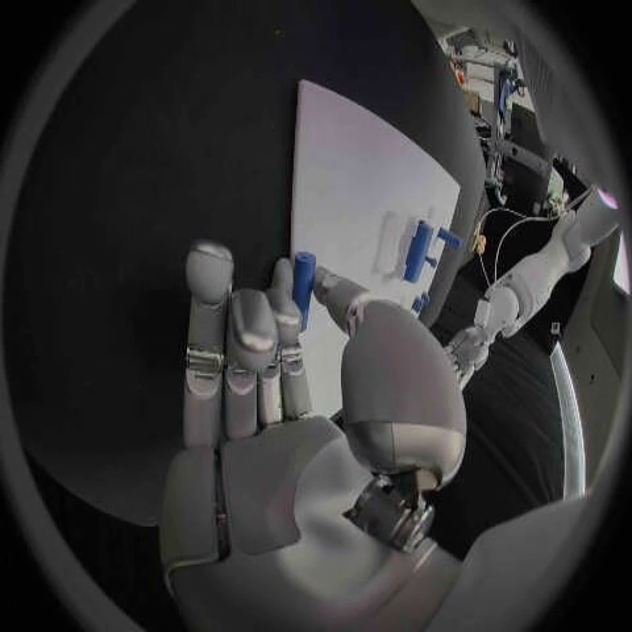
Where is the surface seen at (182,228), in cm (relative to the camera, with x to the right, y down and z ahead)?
(-6.9, -3.8, 7.6)

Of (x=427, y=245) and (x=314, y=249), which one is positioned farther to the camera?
(x=427, y=245)

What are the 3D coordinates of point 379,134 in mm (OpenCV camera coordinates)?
(58, -122, 113)

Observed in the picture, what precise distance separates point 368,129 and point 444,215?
0.250 meters

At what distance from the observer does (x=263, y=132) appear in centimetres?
7.6

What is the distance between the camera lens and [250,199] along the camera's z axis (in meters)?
0.092

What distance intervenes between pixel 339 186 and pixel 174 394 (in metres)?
0.186

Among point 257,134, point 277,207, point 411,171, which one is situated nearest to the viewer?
point 257,134

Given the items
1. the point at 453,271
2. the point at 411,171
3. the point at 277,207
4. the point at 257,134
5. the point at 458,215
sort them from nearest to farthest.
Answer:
the point at 257,134 → the point at 277,207 → the point at 411,171 → the point at 458,215 → the point at 453,271

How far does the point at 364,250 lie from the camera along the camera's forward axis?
0.549 ft

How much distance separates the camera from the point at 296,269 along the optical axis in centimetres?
12.1

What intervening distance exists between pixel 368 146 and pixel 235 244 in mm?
119

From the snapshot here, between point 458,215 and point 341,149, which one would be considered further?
point 458,215

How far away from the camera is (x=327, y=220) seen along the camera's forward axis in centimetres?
12.7

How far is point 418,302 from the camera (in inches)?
12.16

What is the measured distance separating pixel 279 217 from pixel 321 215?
0.107 feet

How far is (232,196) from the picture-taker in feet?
0.279

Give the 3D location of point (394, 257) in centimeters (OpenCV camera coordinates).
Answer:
(10.6, -5.9, 20.6)

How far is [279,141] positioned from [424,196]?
0.207m

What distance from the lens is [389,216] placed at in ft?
0.543

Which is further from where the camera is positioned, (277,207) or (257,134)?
(277,207)

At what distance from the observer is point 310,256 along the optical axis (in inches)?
4.81

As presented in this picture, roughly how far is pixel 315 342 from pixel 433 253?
27.9 centimetres
